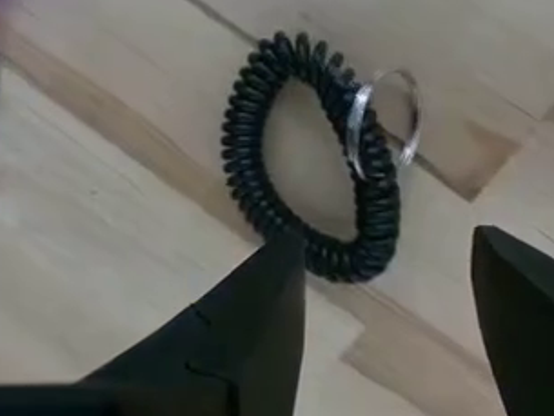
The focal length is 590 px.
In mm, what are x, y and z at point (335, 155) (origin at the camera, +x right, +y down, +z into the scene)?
(14, -13, 140)

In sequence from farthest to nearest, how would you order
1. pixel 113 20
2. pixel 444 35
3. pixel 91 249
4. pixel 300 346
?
pixel 91 249 > pixel 113 20 > pixel 444 35 > pixel 300 346

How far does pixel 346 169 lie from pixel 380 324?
43 mm

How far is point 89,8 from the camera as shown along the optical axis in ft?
0.481

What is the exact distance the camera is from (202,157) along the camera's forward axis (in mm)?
152

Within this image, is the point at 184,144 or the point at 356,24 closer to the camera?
the point at 356,24

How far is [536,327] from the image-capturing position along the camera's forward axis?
0.077 meters

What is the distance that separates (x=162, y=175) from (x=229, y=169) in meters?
0.022

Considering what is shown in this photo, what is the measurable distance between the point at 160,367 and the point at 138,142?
4.00 inches

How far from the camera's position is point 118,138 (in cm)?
15.8

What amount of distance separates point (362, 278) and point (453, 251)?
0.074 ft

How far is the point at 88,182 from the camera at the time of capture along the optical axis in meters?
0.167

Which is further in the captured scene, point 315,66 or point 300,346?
point 315,66

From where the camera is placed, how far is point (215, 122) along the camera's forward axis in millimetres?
147

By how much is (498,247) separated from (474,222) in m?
0.043

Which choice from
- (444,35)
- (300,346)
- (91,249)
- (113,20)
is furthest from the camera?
(91,249)

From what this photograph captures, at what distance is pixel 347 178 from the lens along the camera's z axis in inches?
5.55

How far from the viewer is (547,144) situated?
0.401 feet

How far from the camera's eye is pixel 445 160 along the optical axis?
0.431 feet

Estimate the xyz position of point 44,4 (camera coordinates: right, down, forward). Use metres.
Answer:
(-0.058, -0.051, 0.150)

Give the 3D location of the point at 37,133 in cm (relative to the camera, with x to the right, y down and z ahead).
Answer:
(-6.4, -2.0, 16.6)

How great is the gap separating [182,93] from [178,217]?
0.034 meters
